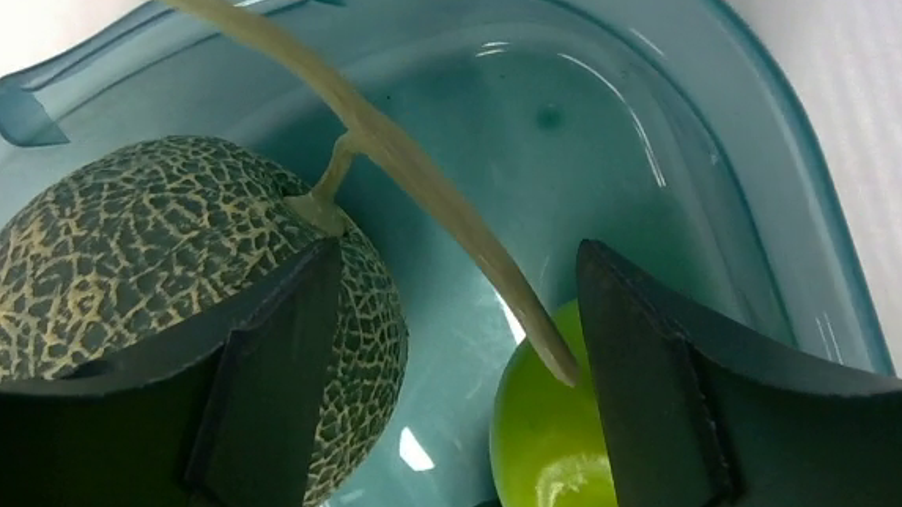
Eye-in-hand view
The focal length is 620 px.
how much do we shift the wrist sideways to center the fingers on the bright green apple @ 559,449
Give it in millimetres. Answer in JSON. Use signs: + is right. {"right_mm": 26}
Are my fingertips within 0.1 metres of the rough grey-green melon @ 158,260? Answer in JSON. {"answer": true}
